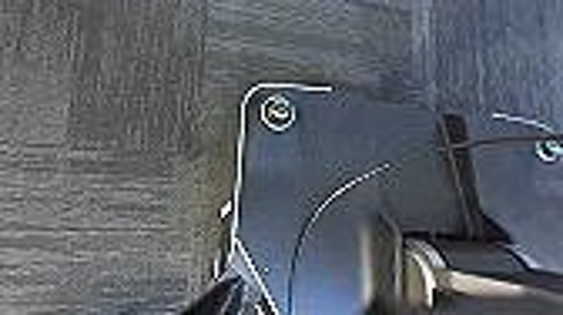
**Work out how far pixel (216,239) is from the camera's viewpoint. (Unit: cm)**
Maybe 69.2 centimetres.

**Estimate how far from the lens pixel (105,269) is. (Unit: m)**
Depth: 0.631 metres.

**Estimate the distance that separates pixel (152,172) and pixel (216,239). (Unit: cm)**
I get 21.1 centimetres.

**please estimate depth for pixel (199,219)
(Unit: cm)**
Pixel (199,219) sits about 69.1 centimetres away.

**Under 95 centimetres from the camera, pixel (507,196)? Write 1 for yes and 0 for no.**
1

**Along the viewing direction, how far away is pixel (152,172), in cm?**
It's about 68.1 centimetres away.

